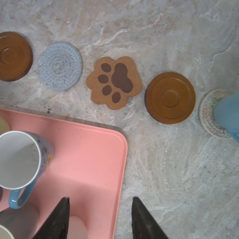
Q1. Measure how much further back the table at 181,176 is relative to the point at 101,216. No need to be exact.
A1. 4 centimeters.

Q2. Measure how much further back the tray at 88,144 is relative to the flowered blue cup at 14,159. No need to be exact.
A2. 8 centimeters.

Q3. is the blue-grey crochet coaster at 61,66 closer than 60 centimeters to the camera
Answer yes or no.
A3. Yes.

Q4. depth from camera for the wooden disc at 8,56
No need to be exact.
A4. 29 centimeters.

